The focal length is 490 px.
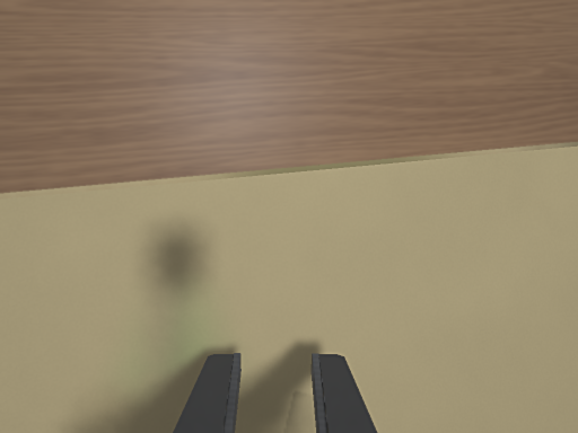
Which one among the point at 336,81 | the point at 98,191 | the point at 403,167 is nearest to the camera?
the point at 98,191

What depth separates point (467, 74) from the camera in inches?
45.17

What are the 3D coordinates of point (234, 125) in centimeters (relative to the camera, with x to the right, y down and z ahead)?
(-11.4, -19.0, 101.7)

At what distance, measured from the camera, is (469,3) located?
116.4cm

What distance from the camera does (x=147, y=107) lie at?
0.98 metres

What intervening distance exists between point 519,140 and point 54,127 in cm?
103.0

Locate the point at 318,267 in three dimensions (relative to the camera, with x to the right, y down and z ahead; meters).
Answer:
(0.009, 0.016, 0.153)

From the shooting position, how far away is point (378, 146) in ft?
3.56

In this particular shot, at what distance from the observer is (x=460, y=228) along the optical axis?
0.17m

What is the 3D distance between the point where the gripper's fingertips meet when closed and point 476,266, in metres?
0.08

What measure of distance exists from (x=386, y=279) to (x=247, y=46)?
3.172 feet

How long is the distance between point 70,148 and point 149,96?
184 millimetres

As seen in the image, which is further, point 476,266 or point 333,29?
point 333,29

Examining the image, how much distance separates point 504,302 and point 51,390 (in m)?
0.14

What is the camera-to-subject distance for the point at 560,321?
170mm

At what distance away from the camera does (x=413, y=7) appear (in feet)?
3.71

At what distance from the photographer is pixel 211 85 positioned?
1014mm

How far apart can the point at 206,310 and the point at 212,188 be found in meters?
0.04

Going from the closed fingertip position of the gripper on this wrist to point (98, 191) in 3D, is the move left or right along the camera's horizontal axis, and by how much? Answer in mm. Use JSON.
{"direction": "left", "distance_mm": 51}

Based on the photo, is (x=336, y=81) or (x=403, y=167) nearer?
(x=403, y=167)

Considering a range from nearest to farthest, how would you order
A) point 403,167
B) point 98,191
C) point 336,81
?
1. point 98,191
2. point 403,167
3. point 336,81

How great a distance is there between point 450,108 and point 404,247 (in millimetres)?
1060

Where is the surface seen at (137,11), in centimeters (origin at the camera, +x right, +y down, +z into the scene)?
(-31.0, -41.8, 99.3)

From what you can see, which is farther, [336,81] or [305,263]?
[336,81]

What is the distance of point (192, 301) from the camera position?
14.4 cm

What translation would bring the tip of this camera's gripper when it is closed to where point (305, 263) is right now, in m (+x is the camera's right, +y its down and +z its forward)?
(0.009, -0.028, 0.011)
